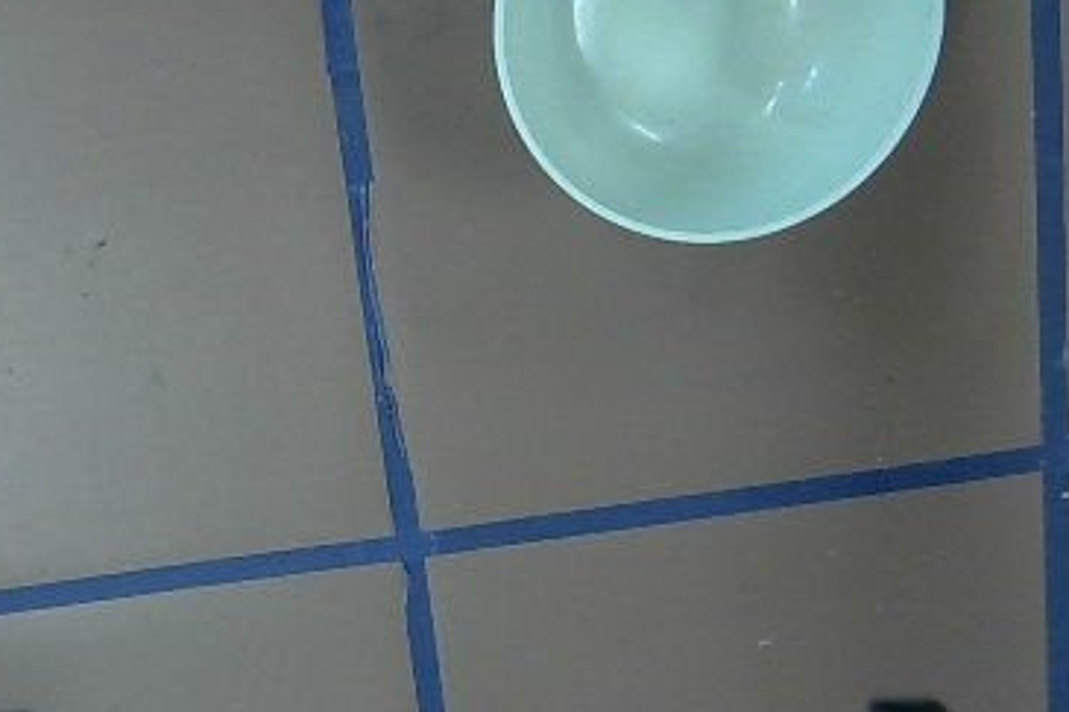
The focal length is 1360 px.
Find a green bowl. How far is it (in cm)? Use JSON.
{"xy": [719, 4], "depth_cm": 45.8}
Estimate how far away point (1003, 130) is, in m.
0.473
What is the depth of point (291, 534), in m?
0.506
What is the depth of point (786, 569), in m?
0.509
